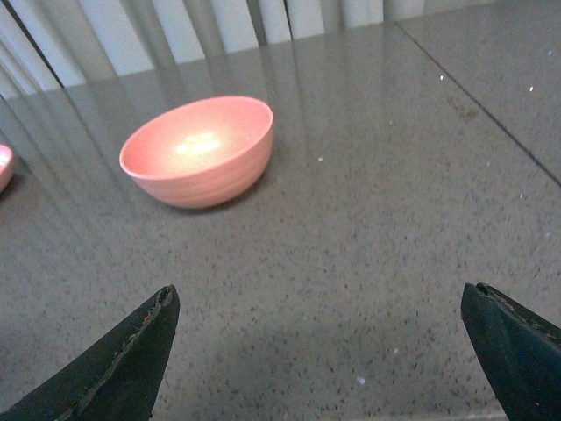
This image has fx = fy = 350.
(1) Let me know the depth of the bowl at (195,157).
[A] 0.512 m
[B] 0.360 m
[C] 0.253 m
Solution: B
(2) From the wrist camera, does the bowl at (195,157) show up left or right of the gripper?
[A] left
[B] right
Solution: A
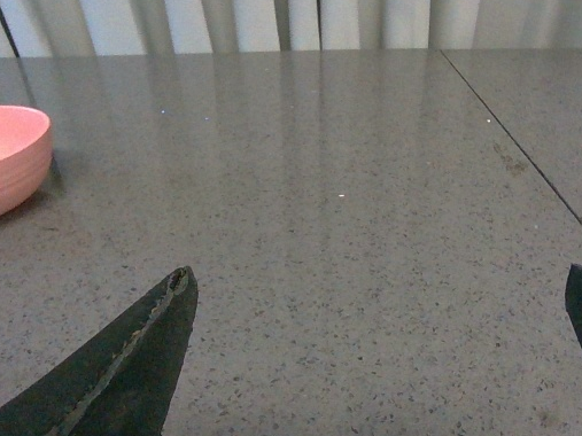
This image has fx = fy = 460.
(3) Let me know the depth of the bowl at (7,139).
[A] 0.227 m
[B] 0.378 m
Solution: B
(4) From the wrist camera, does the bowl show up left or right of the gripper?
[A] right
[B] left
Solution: B
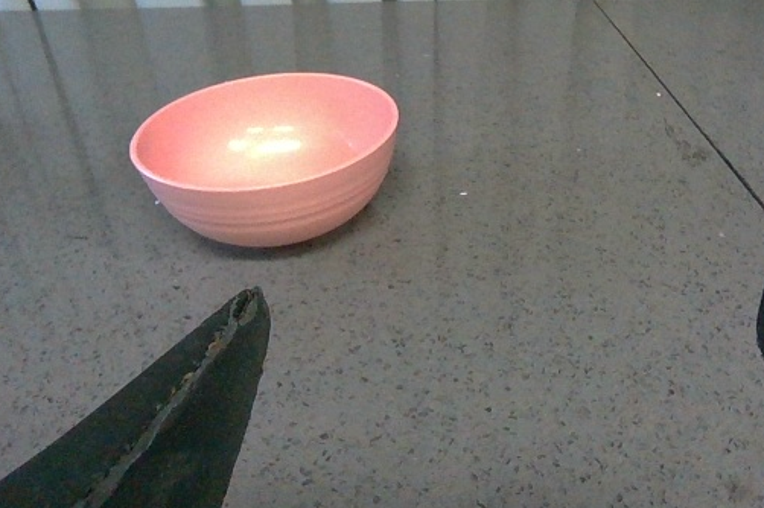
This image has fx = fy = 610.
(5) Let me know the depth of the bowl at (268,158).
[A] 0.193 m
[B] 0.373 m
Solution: B
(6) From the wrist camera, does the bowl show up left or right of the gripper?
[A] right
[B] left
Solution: B
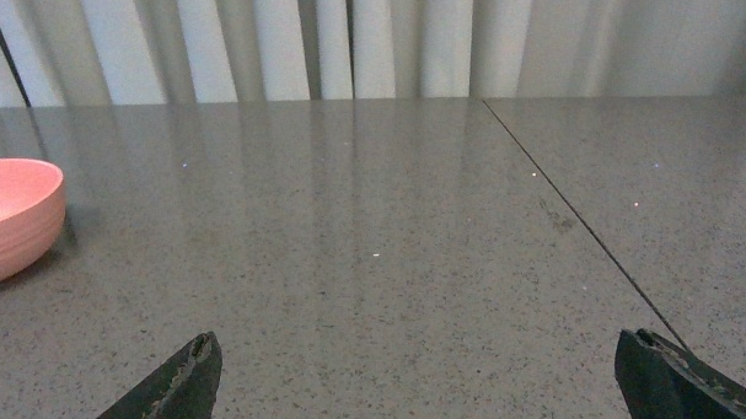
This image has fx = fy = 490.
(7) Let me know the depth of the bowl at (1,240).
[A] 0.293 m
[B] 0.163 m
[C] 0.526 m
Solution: A
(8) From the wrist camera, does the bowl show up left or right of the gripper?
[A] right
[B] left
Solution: B
